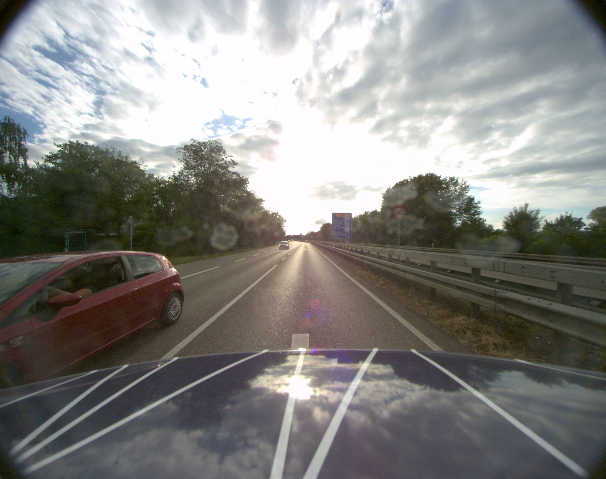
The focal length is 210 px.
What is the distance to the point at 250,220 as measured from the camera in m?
43.1

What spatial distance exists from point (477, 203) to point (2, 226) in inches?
2069

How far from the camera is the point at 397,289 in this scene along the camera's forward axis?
628 centimetres

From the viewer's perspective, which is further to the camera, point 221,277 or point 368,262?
point 221,277

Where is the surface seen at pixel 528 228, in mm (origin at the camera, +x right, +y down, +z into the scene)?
(29440, -1746, 27888)

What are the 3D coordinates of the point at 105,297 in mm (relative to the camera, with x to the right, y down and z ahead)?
(-2784, 776, 2986)

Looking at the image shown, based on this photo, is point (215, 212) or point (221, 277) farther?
point (215, 212)

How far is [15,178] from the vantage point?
20070 mm

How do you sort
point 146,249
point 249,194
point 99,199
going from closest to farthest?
point 146,249 → point 99,199 → point 249,194

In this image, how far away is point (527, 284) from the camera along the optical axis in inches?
108

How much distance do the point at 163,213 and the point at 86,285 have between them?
53184 millimetres

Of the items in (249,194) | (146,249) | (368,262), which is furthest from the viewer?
(249,194)

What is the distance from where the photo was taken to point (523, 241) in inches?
1147

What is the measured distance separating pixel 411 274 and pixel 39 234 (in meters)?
34.5

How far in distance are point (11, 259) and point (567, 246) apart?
56065 millimetres

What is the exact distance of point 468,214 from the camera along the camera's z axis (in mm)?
30827

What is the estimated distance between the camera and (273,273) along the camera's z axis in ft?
35.0

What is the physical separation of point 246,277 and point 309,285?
346 cm

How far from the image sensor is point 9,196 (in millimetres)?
20626

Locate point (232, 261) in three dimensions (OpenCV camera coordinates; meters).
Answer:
(-5.89, 1.64, 17.45)

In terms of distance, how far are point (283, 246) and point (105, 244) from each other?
25.8 meters

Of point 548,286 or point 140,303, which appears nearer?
point 548,286

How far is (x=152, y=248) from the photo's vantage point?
19.2 m
